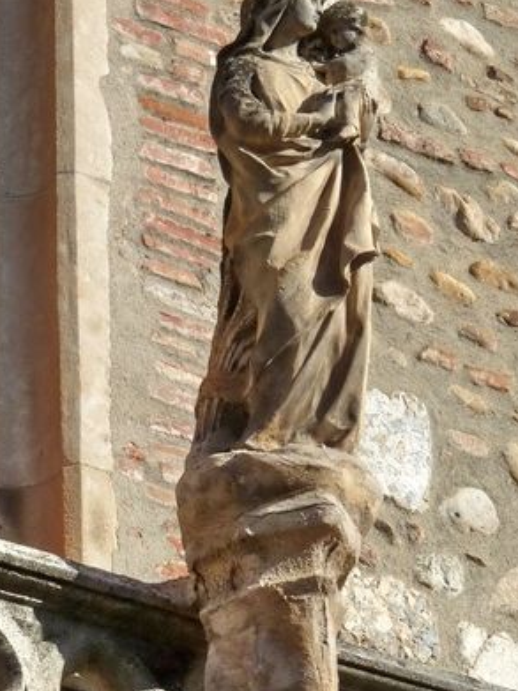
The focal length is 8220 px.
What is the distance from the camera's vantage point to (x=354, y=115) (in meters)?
17.9

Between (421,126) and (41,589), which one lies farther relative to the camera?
(421,126)

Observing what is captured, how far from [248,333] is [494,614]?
4113mm

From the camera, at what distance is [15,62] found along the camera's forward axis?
21506 mm

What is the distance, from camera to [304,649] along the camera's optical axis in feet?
54.4

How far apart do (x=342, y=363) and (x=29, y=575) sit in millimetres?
1268

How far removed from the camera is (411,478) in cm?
2152

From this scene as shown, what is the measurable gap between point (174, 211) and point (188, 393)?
673 mm

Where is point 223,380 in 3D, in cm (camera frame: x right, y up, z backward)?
(-7, -7, -1736)

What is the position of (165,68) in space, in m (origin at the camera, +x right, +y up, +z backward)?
(-0.25, 0.73, -21.52)

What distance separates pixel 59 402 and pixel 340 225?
9.45ft

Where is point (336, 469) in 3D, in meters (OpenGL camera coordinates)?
(0.16, -0.25, -16.94)

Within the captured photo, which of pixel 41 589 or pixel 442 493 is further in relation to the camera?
pixel 442 493

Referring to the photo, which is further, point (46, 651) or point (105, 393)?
point (105, 393)

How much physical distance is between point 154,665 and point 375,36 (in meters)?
5.91

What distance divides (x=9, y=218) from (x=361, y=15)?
2.95m

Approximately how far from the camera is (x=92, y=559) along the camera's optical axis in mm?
20033

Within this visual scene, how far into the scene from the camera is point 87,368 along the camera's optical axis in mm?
20557

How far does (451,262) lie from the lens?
73.0 ft

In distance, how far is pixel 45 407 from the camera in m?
20.6

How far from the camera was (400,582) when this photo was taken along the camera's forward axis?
69.4 feet
